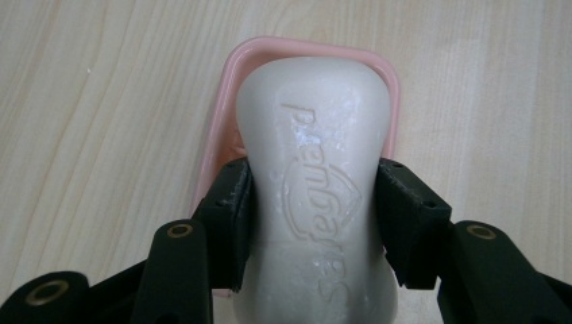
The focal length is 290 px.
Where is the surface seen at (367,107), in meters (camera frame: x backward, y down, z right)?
(-0.080, -0.015, 0.022)

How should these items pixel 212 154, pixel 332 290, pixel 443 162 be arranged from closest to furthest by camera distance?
pixel 332 290, pixel 212 154, pixel 443 162

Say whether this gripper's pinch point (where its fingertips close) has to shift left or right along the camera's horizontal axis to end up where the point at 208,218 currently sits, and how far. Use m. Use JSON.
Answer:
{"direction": "left", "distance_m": 0.028}

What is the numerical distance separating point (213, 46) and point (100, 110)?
78mm

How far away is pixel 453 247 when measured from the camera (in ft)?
0.209

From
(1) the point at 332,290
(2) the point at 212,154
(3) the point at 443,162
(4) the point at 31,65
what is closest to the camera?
(1) the point at 332,290

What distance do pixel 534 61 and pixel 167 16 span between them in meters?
0.219

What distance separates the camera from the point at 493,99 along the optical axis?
0.537 feet

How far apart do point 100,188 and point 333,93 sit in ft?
0.498

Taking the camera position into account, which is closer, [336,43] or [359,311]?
[359,311]

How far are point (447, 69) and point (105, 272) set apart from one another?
0.222 meters

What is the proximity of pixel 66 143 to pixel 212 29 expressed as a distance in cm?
11.0

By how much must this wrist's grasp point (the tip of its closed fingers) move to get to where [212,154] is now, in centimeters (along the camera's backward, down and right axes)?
(-2.3, -1.1, -4.4)

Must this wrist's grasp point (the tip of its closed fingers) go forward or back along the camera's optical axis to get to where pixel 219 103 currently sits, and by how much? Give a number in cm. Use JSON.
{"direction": "forward", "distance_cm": 2.5}

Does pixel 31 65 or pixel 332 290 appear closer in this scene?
pixel 332 290

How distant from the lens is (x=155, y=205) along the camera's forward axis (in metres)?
0.163

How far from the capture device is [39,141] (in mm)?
173

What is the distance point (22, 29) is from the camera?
7.26 inches

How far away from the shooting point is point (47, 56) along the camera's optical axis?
18.1 centimetres

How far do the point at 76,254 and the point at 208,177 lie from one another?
0.314 ft

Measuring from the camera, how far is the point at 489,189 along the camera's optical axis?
0.513 feet

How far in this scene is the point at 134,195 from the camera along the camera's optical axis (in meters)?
0.165

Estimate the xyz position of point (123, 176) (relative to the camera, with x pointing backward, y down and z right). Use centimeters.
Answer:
(-16.7, 0.8, -9.3)

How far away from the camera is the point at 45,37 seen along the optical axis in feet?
0.600

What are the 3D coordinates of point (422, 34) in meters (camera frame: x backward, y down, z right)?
(-0.172, -0.075, 0.081)

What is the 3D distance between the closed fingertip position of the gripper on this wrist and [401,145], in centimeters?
7.5

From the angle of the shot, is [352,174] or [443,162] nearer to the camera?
[352,174]
